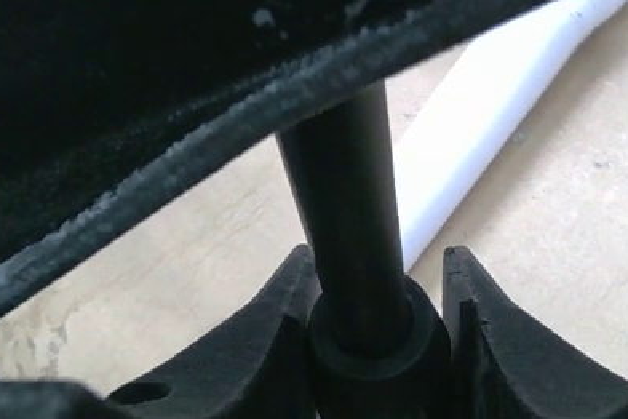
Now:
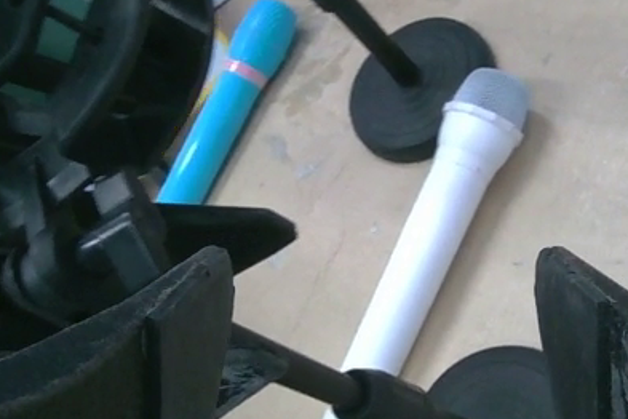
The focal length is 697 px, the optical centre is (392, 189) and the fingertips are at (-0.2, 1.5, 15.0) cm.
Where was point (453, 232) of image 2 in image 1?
[521, 98]
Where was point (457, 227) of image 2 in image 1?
[527, 93]
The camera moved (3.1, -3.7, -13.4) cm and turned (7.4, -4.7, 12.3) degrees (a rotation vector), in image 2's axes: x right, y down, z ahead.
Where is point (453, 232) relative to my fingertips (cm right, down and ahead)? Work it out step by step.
Same point in image 1: (521, 98)
Lens distortion: small
Without the rotation = (521, 98) rotated by (-7.4, 4.7, -12.3) degrees = (566, 155)
Shift in x = 566 − 453 = 113 px
Pixels from centre = 566 − 392 = 174 px
Depth = (focal length × move right − pixels from centre × move ahead) ÷ shift = (697 × 3.1 − 174 × (-13.4)) ÷ 113 = (2160.7 − (-2331.6)) ÷ 113 = 4492.3 ÷ 113 = 39.8 cm
Right of the camera = (x − centre x) × depth ÷ focal length = (453 − 392) × 39.8 ÷ 697 = 3.5 cm
Down from the camera = (y − centre y) × depth ÷ focal length = (232 − 189) × 39.8 ÷ 697 = 2.5 cm
From the fingertips = (right, down, depth) − fingertips = (3.5, 2.5, 39.8) − (-0.2, 1.5, 15.0) = (3.7, 1.0, 24.8) cm
If I closed now, would that point be between the fingertips? no
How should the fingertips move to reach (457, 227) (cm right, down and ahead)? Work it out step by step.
Same point in image 1: (527, 93)
Lens distortion: small
Without the rotation = (527, 93) rotated by (-7.4, 4.7, -12.3) degrees = (571, 149)
Shift in x = 571 − 457 = 114 px
Pixels from centre = 571 − 392 = 179 px
Depth = (focal length × move right − pixels from centre × move ahead) ÷ shift = (697 × 3.1 − 179 × (-13.4)) ÷ 114 = (2160.7 − (-2398.6)) ÷ 114 = 4559.3 ÷ 114 = 40.0 cm
Right of the camera = (x − centre x) × depth ÷ focal length = (457 − 392) × 40.0 ÷ 697 = 3.7 cm
Down from the camera = (y − centre y) × depth ÷ focal length = (227 − 189) × 40.0 ÷ 697 = 2.2 cm
From the fingertips = (right, down, depth) − fingertips = (3.7, 2.2, 40.0) − (-0.2, 1.5, 15.0) = (3.9, 0.7, 25.0) cm
If I closed now, would that point be between the fingertips? no
